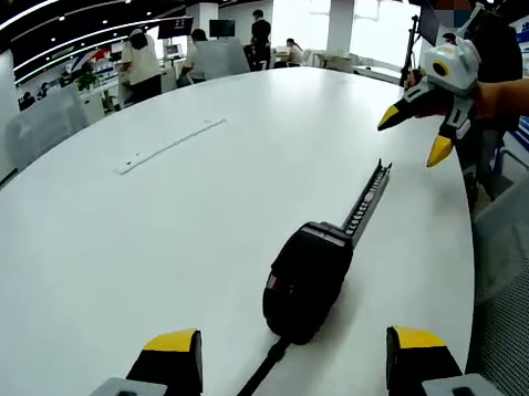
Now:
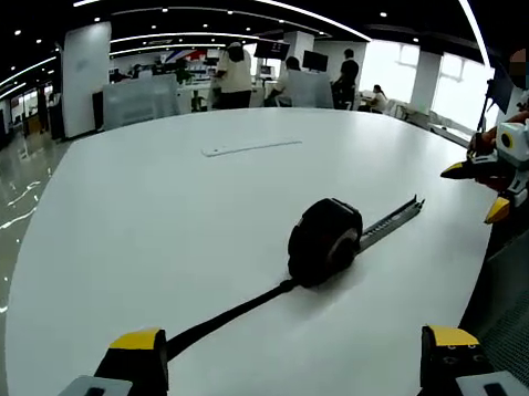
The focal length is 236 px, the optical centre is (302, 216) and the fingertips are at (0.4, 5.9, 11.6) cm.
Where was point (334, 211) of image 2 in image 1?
[317, 250]
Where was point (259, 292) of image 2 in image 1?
[249, 375]
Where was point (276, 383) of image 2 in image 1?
out of view
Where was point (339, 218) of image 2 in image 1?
[326, 258]
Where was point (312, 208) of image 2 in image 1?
[283, 255]
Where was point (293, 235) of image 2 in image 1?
[267, 298]
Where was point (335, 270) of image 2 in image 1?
[330, 308]
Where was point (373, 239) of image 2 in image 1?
[356, 237]
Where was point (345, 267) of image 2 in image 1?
[338, 295]
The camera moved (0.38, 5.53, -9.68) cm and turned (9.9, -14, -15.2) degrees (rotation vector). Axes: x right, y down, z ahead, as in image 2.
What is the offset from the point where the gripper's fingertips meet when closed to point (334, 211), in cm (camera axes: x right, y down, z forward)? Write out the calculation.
In image 1: (317, 250)
Lens distortion: small
Without the rotation = (317, 250) rotated by (-9.9, 14, 15.2) degrees = (362, 306)
Parallax in y = 306 − 211 = 95 px
Pixels from centre = 306 − 216 = 90 px
Depth = (focal length × move down − pixels from centre × move ahead) ÷ parallax = (236 × 5.53 − 90 × (-9.68)) ÷ 95 = (1305.08 − (-871.2)) ÷ 95 = 2176.28 ÷ 95 = 22.9 cm
Right of the camera = (x − centre x) × depth ÷ focal length = (334 − 302) × 22.9 ÷ 236 = 3.1 cm
Down from the camera = (y − centre y) × depth ÷ focal length = (211 − 216) × 22.9 ÷ 236 = -0.5 cm
From the fingertips = (right, down, depth) − fingertips = (3.1, -0.5, 22.9) − (0.4, 5.9, 11.6) = (2.7, -6.4, 11.3) cm
Between the fingers? no
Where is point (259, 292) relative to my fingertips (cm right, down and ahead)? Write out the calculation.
In image 1: (249, 375)
Lens distortion: too large to triangulate
Depth ≈ 23.7 cm
Right of the camera ≈ -4.6 cm
Down from the camera ≈ 8.0 cm
From the fingertips = (right, down, depth) − fingertips = (-4.6, 8.0, 23.7) − (0.4, 5.9, 11.6) = (-5.0, 2.1, 12.1) cm
Between the fingers? no
